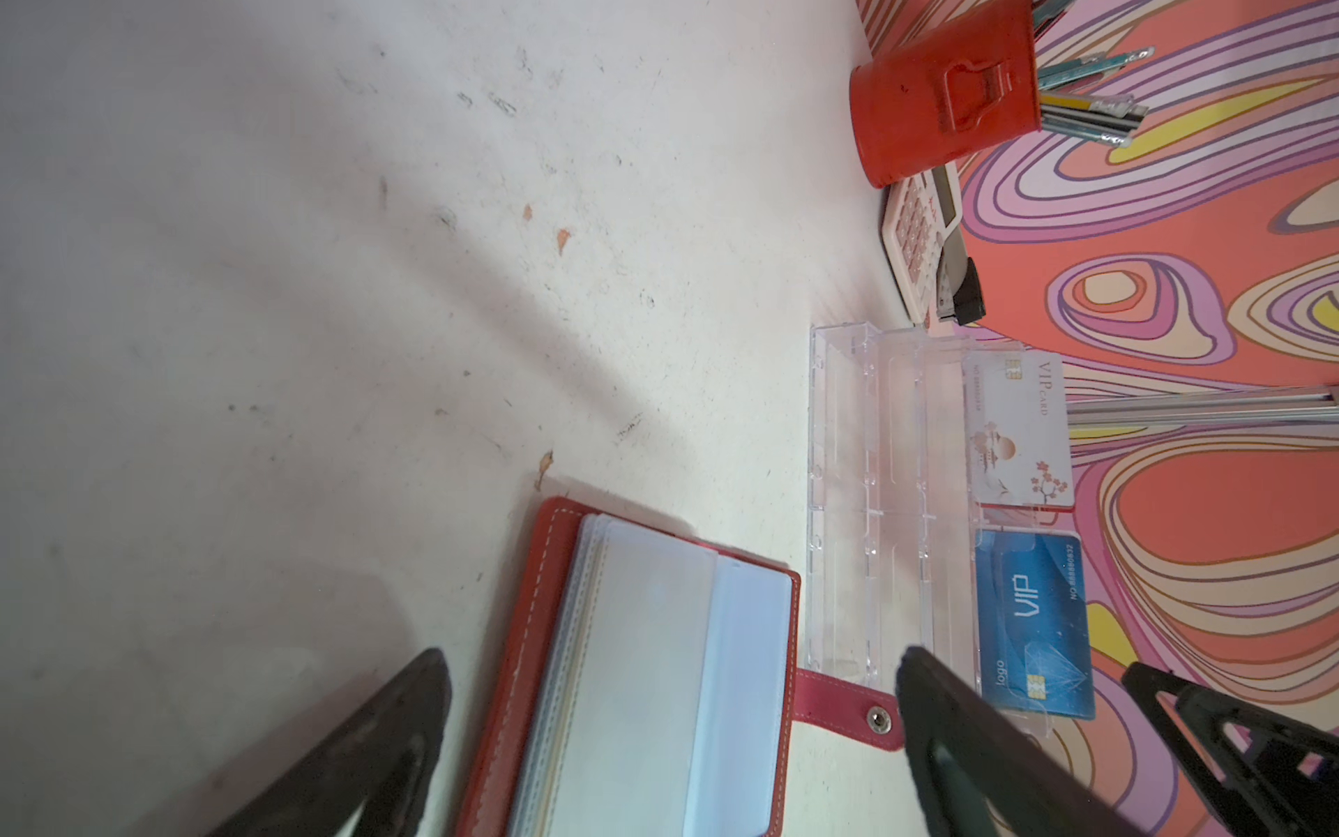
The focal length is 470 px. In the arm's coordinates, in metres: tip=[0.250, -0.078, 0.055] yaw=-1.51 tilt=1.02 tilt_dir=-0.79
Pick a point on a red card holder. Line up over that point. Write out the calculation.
Red card holder: pixel (653, 689)
Going straight down, the gripper lands at: (554, 642)
Error right in the image ≈ 0.035 m
Error up in the image ≈ -0.021 m
Image right, in the arm's axes = (cos(yaw), sin(yaw)) = (cos(-1.51), sin(-1.51)) = (0.061, -0.998)
Image up, in the arm's axes = (-sin(yaw), cos(yaw)) = (0.998, 0.061)
Move = error right × image right + error up × image up = 0.035 × (0.061, -0.998) + (-0.021) × (0.998, 0.061) = (-0.019, -0.036) m
Target = tip + move = (0.250, -0.078) + (-0.019, -0.036) = (0.231, -0.114) m
Distance to move = √((-0.019)² + (-0.036)²) = 0.041 m
Lined up already (within 0.02 m)? 0.041 ≥ 0.02, so no
